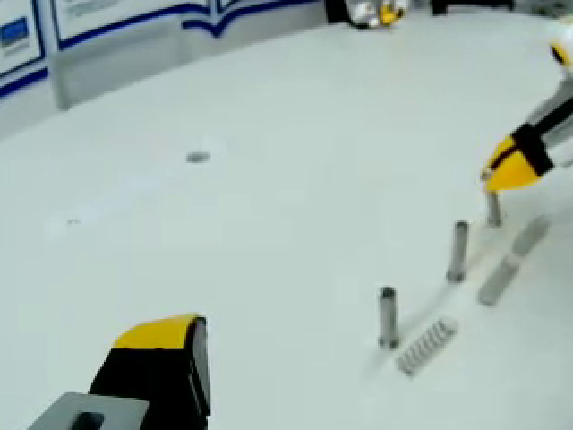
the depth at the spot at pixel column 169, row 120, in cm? 69.0 cm
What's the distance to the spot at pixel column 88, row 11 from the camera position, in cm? 166.2 cm
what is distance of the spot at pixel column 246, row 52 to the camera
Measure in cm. 105.8 cm
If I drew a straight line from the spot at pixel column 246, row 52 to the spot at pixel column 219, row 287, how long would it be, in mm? 895 mm
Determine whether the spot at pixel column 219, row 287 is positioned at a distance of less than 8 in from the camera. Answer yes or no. no
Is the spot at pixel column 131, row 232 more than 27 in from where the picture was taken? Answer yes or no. no
